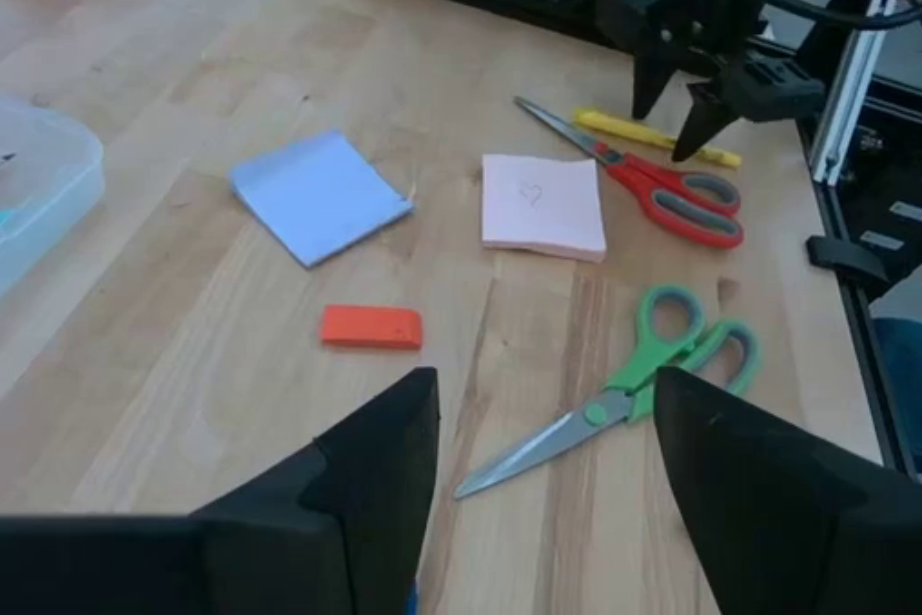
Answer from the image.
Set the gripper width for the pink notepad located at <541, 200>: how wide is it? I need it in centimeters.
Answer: Width-wise, the pink notepad located at <541, 200> comes in at 7.3 cm.
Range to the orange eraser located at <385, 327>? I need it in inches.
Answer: The orange eraser located at <385, 327> has a depth from the camera of 11.6 in.
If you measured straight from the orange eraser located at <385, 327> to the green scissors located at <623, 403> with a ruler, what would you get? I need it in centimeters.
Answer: The orange eraser located at <385, 327> and the green scissors located at <623, 403> are 12.6 cm apart.
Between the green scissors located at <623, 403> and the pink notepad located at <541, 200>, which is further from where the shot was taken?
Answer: Of the pink notepad located at <541, 200> and the green scissors located at <623, 403>, the one sitting further away is the pink notepad.
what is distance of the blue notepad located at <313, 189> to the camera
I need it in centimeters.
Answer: From the lens, the blue notepad located at <313, 189> is about 34.2 cm away.
